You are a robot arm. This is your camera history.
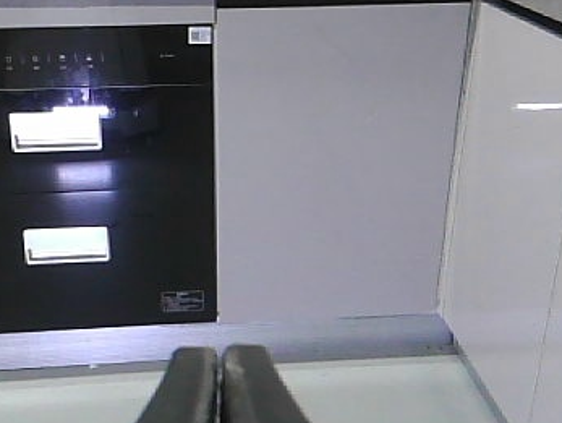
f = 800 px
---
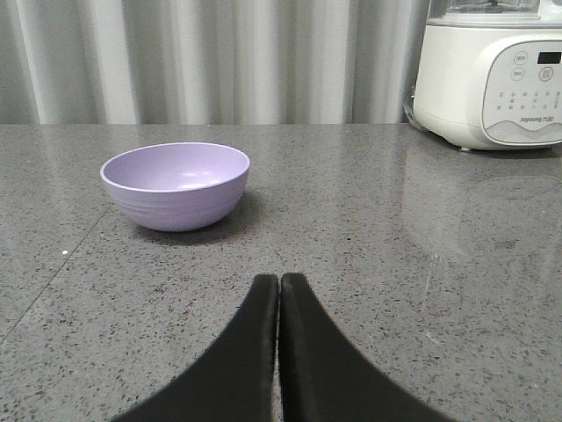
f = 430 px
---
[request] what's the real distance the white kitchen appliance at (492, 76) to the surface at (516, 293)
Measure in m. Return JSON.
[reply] {"value_m": 0.33}
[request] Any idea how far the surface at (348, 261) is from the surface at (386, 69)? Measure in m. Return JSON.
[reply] {"value_m": 0.52}
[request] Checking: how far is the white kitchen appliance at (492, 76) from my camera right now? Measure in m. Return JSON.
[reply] {"value_m": 0.54}
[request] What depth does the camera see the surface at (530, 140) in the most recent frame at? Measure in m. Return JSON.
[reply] {"value_m": 0.58}
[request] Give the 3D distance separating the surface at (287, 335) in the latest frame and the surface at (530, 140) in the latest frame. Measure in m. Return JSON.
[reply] {"value_m": 0.60}
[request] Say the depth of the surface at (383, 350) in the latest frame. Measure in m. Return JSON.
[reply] {"value_m": 0.27}
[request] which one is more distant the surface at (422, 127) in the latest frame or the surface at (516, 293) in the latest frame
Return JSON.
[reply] {"value": "surface at (422, 127) in the latest frame"}
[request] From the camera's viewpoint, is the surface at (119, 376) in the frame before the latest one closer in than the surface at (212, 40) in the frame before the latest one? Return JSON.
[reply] {"value": false}
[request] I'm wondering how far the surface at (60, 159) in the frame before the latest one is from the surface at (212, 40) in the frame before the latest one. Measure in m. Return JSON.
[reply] {"value_m": 0.36}
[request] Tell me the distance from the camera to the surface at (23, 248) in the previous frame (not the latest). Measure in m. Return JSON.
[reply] {"value_m": 1.55}
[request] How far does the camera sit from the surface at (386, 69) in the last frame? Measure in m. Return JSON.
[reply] {"value_m": 0.77}
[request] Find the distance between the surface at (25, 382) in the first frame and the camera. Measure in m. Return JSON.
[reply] {"value_m": 1.65}
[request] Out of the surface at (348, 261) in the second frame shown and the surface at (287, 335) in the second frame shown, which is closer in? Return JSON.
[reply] {"value": "surface at (287, 335) in the second frame shown"}
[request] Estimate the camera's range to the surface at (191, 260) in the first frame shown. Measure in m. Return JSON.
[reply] {"value_m": 1.61}
